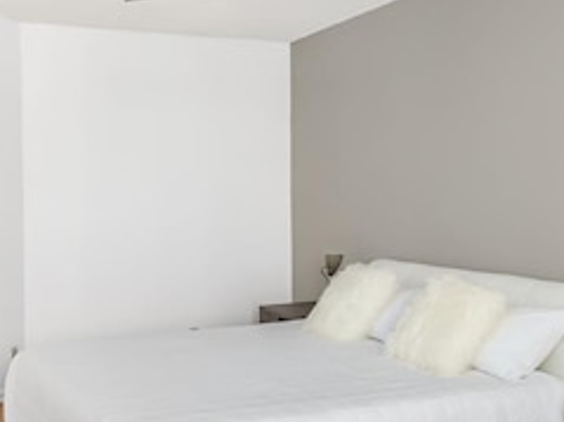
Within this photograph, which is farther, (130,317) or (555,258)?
(130,317)

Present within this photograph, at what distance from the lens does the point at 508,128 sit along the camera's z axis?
397cm

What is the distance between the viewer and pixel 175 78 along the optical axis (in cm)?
562

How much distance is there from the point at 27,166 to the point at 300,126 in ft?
6.87

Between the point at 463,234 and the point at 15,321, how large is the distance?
3.01m

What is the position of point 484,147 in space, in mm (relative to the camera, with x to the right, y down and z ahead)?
(1082, -345, 4125)

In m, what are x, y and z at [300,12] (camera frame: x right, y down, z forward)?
(0.12, -1.33, 5.08)

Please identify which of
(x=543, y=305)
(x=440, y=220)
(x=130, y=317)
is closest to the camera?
(x=543, y=305)

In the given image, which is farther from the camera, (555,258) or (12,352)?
(12,352)

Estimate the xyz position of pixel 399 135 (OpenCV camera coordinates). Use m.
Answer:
(0.73, -0.48, 4.81)

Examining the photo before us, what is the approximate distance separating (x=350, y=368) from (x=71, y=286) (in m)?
2.67

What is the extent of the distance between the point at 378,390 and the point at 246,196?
10.3 feet

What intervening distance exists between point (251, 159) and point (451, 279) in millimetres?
2612

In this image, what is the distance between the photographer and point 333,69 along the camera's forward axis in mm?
5472

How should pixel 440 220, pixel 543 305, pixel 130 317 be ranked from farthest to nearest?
pixel 130 317
pixel 440 220
pixel 543 305

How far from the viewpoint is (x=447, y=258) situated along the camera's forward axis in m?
4.43

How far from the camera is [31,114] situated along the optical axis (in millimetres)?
5144

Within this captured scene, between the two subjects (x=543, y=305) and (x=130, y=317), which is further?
(x=130, y=317)

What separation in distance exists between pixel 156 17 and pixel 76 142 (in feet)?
3.46

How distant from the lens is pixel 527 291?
142 inches

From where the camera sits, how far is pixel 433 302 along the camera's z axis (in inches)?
138

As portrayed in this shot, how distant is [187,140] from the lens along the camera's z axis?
224 inches

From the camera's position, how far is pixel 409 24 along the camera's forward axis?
15.3ft
